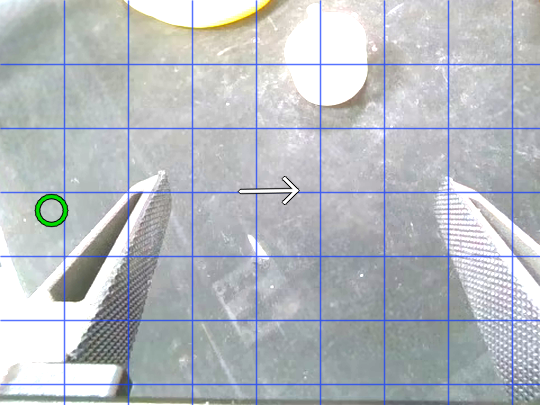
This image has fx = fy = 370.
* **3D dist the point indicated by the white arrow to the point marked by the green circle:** 23.1 centimetres
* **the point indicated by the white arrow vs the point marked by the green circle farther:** the point marked by the green circle
